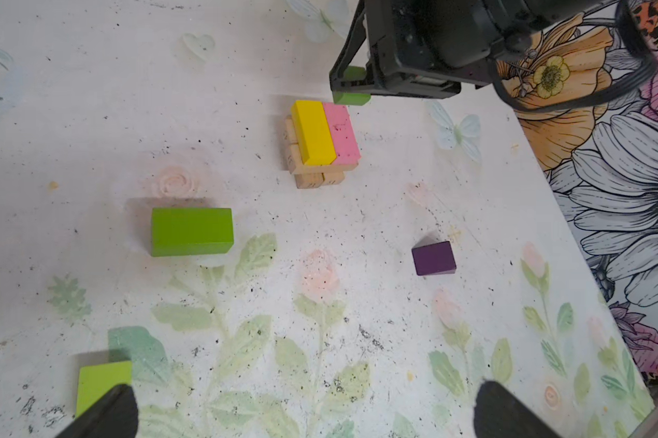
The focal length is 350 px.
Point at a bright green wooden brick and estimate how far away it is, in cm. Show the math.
Location: (191, 231)
Endpoints: (152, 232), (233, 231)
Span in the image = √((233 − 152)² + (232 − 231)²) = 81 px
Physical span ≈ 6.0 cm
Distance from the camera = focal length × physical span / span in the image = 350 × 6.0 / 81 = 25.9 cm
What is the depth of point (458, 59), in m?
0.213
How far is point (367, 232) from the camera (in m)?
0.377
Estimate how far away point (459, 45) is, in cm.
20.4
